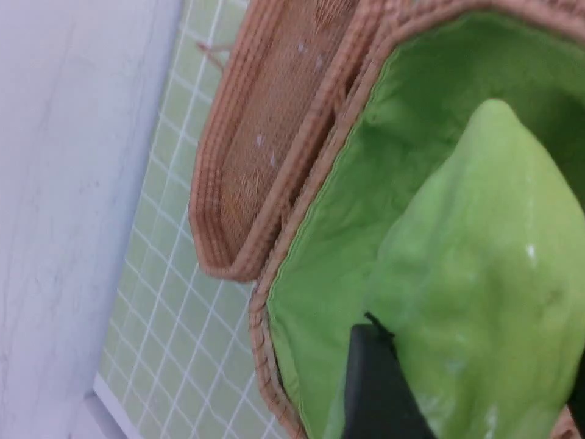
Assess if pixel [24, 161] is at a larger distance from the camera than pixel [118, 362].
1. No
2. Yes
1
depth of pixel [342, 228]
1. 31.4 cm
2. 7.8 cm
3. 3.9 cm
4. 15.7 cm
1
How far back from the lens is pixel [189, 130]?
1. 54.8 cm
2. 25.3 cm
1
